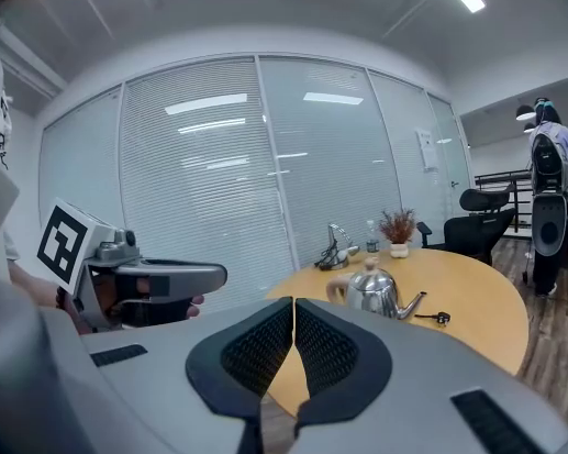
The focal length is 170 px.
Looking through the camera, the kettle at column 372, row 290 is about 305 mm away.
The distance from the camera to the point at column 288, row 275 comes out to 1124 mm.
Looking through the camera, the point at column 356, row 165 is about 1181 mm away.
Seen from the camera, of the point at column 414, row 158 and the point at column 163, row 102 the further one is the point at column 414, row 158.
